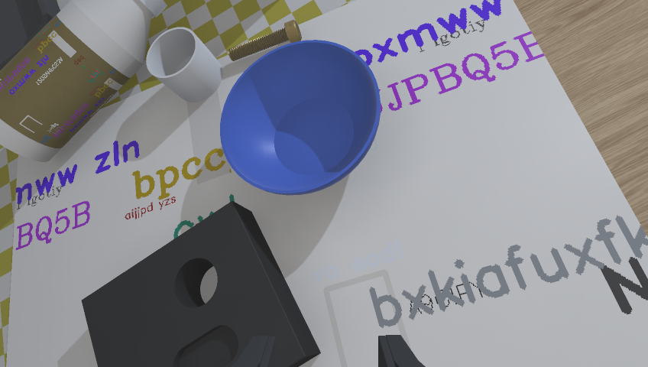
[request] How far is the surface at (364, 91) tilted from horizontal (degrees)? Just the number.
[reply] 57
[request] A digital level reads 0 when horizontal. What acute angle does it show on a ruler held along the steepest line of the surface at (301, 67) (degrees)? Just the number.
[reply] 58
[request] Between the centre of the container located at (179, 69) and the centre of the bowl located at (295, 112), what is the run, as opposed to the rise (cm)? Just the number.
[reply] 11.6
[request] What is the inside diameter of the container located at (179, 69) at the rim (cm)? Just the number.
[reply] 3.9
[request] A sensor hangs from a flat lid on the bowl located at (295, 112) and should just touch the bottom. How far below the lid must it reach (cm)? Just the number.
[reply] 3.4
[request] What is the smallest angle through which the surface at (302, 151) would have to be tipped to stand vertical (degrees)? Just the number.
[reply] 90
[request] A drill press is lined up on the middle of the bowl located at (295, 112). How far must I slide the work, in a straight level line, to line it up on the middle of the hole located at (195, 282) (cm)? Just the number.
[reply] 11.6
